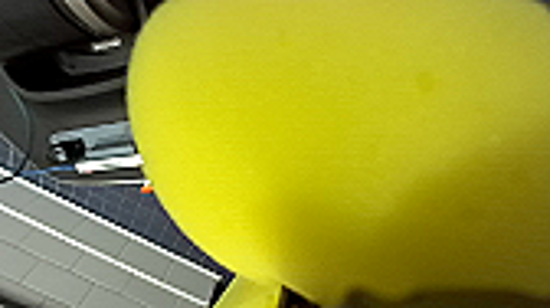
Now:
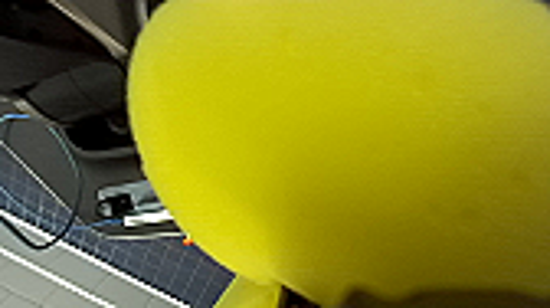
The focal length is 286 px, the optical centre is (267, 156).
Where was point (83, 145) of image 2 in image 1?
[28, 86]
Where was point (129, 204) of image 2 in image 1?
[82, 149]
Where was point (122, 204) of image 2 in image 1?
[77, 149]
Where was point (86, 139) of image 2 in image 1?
[33, 80]
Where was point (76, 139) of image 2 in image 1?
[19, 79]
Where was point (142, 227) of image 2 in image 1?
[100, 174]
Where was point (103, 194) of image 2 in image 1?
[56, 139]
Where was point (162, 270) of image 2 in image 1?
[138, 216]
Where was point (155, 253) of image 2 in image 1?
[131, 201]
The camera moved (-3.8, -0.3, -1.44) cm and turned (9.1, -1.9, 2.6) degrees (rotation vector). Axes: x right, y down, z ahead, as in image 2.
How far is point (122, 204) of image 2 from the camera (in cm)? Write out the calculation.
Same point in image 1: (77, 149)
Lens distortion: small
Without the rotation = (77, 149) rotated by (-9.1, 1.9, -2.6) degrees = (89, 203)
Disparity in x = 89 - 122 = -33 px
Pixels from centre = 89 - 267 = -178 px
Depth = (focal length * move right - pixels from centre * move ahead) / disparity = (286 * (-3.8) - (-178) * (-1.44)) / (-33) = (-1086.8 - 256.32) / (-33) = -1343.12 / (-33) = 40.7 cm
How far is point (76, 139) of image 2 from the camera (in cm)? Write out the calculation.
Same point in image 1: (19, 79)
Lens distortion: small
Without the rotation = (19, 79) rotated by (-9.1, 1.9, -2.6) degrees = (39, 138)
Disparity in x = 39 - 76 = -37 px
Pixels from centre = 39 - 267 = -228 px
Depth = (focal length * move right - pixels from centre * move ahead) / disparity = (286 * (-3.8) - (-228) * (-1.44)) / (-37) = (-1086.8 - 328.32) / (-37) = -1415.12 / (-37) = 38.2 cm
